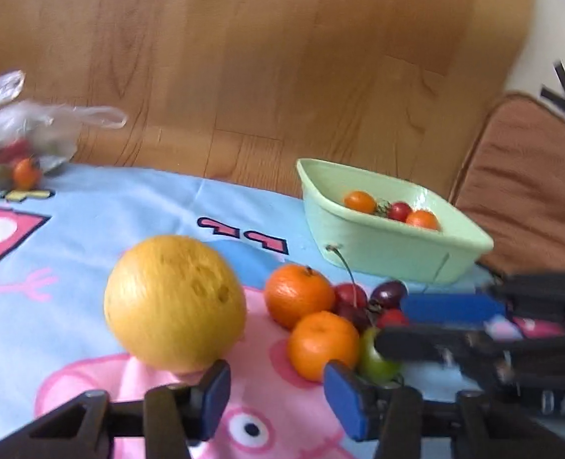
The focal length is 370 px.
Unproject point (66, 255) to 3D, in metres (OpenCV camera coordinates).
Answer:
(-0.153, 0.014, 0.231)

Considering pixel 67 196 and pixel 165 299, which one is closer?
pixel 165 299

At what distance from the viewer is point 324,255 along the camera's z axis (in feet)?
1.012

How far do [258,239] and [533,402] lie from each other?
0.246 metres

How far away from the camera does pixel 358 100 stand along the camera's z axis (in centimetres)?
44.1

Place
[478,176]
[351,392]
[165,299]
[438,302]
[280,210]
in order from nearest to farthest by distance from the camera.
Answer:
[351,392], [165,299], [438,302], [280,210], [478,176]

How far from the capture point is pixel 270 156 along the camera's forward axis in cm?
47.2

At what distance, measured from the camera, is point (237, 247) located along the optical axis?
0.954ft

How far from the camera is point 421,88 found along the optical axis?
428mm

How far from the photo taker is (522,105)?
1.393 ft

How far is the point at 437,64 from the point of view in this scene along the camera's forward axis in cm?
40.6

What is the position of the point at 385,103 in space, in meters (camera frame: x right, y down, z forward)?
(0.129, -0.163, 0.443)

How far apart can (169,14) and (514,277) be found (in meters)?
0.439

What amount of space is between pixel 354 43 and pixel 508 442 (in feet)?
1.422

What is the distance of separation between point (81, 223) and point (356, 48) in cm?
35.1

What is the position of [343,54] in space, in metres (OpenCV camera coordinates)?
(0.071, -0.211, 0.406)

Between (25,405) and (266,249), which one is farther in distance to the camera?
(266,249)

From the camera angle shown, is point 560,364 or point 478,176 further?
point 478,176

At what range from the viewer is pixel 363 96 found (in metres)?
0.438

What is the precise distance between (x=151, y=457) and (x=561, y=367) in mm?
136

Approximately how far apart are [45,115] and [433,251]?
39.9 centimetres

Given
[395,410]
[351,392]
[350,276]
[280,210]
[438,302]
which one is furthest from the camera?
[280,210]

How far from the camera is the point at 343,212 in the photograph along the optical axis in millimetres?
265
